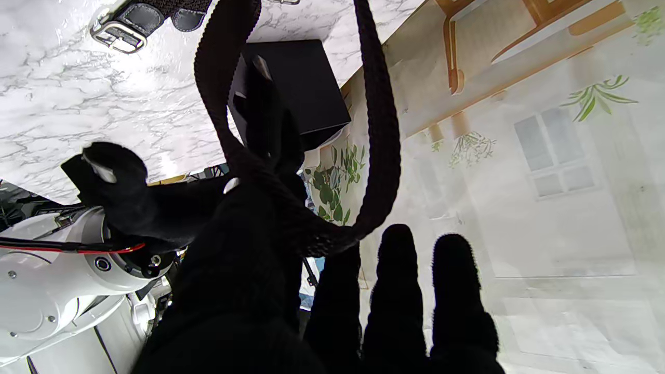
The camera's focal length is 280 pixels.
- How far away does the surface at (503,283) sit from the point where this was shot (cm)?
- 59.3 cm
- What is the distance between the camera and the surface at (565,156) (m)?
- 0.474 m
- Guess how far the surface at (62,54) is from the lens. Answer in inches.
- 11.8 in
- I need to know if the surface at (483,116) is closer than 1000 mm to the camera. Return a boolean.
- True
